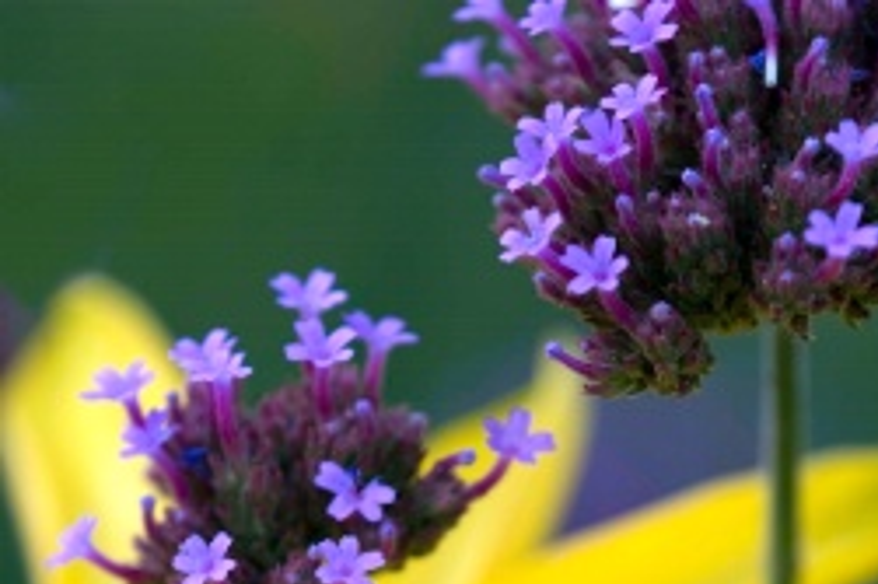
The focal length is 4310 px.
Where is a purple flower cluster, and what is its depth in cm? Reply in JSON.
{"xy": [285, 477], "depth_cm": 21.3}
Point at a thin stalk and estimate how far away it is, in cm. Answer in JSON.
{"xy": [781, 515], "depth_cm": 22.0}
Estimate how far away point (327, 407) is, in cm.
21.5
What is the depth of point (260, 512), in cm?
21.2
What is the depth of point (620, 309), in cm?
20.3
